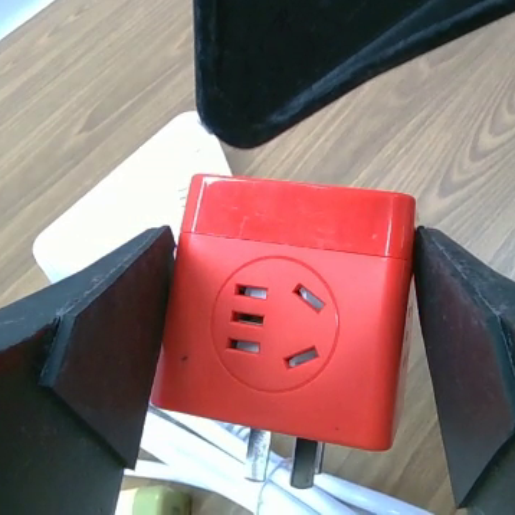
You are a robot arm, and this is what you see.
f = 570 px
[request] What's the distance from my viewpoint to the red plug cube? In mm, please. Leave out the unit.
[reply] 128
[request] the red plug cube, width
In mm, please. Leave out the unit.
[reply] 56
